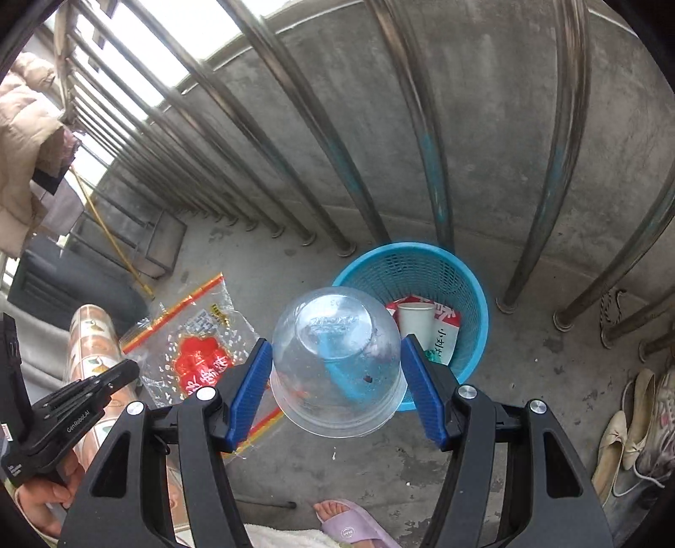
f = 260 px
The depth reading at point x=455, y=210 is 21.1 inches.
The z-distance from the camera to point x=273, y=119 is 20.8 inches.
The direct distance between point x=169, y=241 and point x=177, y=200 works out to 11.5 inches.
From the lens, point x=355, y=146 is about 20.1 inches away.
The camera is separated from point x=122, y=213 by 47.7 inches.
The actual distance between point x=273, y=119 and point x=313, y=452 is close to 31.8 inches.
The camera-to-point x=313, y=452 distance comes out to 20.6 inches.
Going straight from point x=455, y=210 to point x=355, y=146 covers 10.5 inches.
